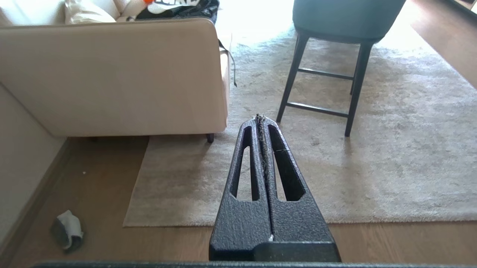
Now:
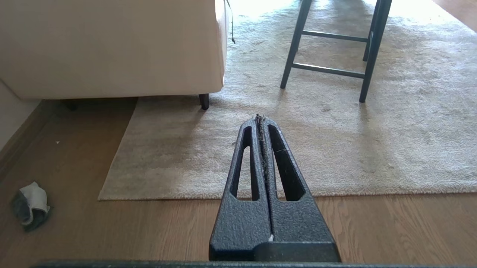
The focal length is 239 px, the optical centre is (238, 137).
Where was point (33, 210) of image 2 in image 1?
[72, 236]
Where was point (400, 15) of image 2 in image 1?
[386, 47]
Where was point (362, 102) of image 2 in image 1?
[347, 136]
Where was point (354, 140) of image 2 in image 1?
[338, 173]
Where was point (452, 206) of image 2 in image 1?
[415, 233]
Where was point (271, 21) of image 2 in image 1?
[269, 51]
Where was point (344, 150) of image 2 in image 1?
[329, 182]
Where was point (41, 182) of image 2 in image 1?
[73, 210]
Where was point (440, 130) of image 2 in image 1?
[412, 163]
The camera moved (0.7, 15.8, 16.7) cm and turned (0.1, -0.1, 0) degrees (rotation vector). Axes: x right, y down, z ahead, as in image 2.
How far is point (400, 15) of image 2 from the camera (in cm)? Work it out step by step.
Match in image 1: (386, 47)
Lens distortion: small
Corrected for the turn = (386, 47) rotated by (-0.1, 0.1, 0) degrees = (386, 47)
Disparity in y = 47 − 15 = 32 px
Pixels from centre = 47 − 137 = -90 px
Depth = (focal length × move down − pixels from centre × move ahead) / disparity = (239 × 15.8 − (-90) × 16.7) / 32 = (3776.2 − (-1503)) / 32 = 5279.2 / 32 = 165.0 cm
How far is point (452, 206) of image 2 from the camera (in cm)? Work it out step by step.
Match in image 1: (415, 233)
Lens distortion: small
Corrected for the turn = (415, 233) rotated by (-0.1, 0.1, 0) degrees = (416, 234)
Disparity in x = 416 − 452 = -36 px
Pixels from centre = 416 − 238 = 178 px
Depth = (focal length × move right − pixels from centre × move ahead) / disparity = (239 × 0.7 − 178 × 16.7) / (-36) = (167.3 − 2972.6) / (-36) = -2805.3 / (-36) = 77.9 cm
